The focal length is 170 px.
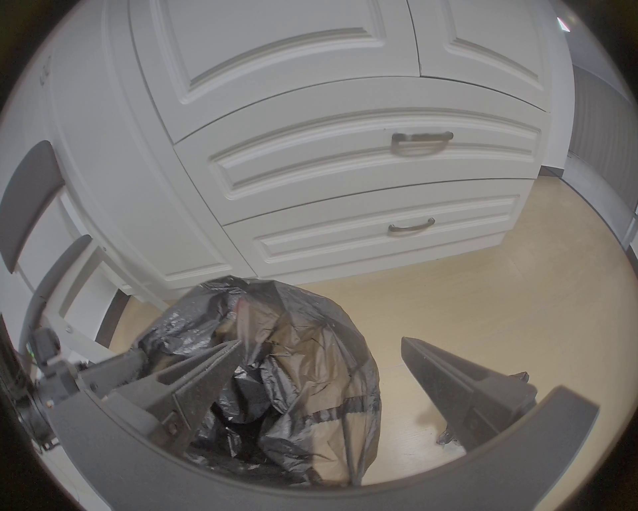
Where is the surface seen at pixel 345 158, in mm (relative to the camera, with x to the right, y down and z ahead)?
(42, -154, 250)

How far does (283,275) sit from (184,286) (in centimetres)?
36.4

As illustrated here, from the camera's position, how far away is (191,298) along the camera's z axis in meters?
0.152

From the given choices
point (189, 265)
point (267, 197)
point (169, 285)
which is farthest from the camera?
point (169, 285)

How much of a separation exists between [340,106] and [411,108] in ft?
0.353

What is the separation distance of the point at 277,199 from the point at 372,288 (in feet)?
1.086

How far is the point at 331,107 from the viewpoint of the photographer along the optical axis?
193 millimetres

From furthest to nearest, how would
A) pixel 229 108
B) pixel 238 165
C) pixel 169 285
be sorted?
pixel 169 285, pixel 238 165, pixel 229 108

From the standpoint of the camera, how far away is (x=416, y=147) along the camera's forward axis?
0.756 feet

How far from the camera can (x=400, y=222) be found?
34.7cm

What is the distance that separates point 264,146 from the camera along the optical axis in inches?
9.06

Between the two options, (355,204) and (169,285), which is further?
(169,285)

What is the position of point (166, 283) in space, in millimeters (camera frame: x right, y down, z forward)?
(-538, 97, 479)

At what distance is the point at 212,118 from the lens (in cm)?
18.6

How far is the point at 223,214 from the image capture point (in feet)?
1.021

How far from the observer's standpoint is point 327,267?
0.453 m

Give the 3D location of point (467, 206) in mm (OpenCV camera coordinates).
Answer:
(341, -113, 314)

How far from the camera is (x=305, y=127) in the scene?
213 millimetres

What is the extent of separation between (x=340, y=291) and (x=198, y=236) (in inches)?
15.28

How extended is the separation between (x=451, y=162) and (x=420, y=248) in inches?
8.79

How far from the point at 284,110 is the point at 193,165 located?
178mm

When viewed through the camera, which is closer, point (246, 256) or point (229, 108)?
point (229, 108)

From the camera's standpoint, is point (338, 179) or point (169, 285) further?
point (169, 285)
